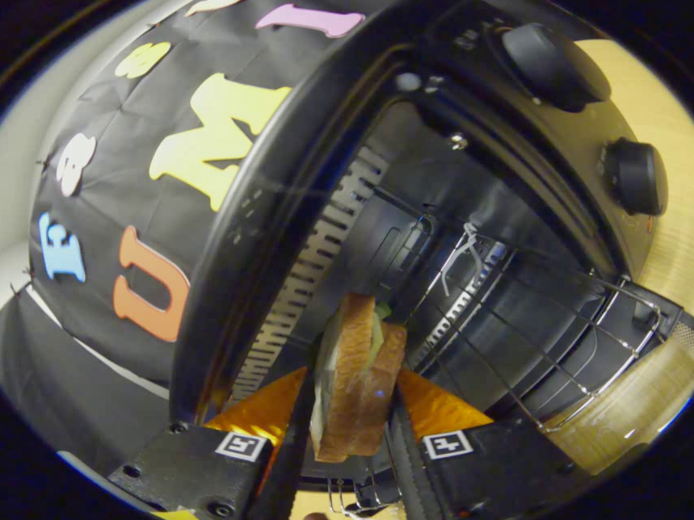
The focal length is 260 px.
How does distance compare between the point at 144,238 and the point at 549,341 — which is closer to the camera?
the point at 549,341

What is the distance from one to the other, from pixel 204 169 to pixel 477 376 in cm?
60.6

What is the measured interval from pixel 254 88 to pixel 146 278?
57.6cm

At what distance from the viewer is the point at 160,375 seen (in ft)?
1.891

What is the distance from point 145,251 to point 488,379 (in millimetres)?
705

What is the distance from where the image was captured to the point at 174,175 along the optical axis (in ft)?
1.585

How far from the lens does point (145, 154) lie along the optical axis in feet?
1.569

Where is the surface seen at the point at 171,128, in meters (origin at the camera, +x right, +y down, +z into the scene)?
(-0.434, -0.380, 0.468)

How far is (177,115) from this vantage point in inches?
18.16

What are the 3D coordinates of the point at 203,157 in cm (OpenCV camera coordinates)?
(-31.0, -26.0, 47.4)

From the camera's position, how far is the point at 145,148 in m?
0.476

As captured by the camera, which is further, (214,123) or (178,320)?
(178,320)

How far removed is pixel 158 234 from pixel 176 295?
0.555ft

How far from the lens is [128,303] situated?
0.535 metres

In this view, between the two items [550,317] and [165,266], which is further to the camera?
[165,266]

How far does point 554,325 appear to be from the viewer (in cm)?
12.9

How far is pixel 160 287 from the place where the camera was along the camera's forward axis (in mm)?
523

